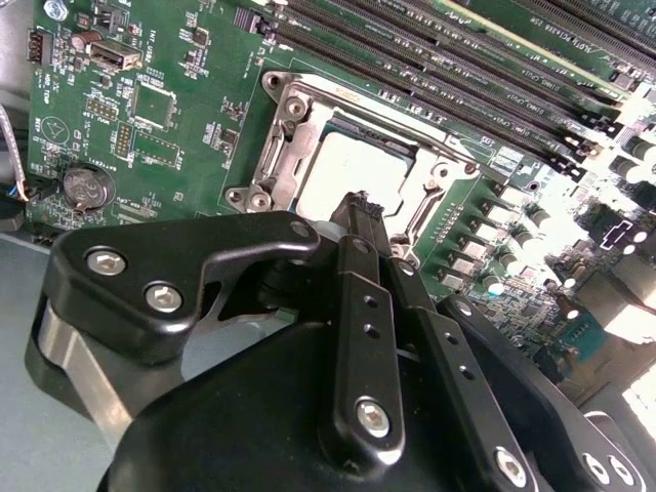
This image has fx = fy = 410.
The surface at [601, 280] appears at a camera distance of 8.0 in.
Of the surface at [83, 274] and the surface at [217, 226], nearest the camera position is the surface at [83, 274].
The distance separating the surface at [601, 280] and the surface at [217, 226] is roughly 7.8 in.
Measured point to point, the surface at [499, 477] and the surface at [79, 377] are 2.8 in apart.
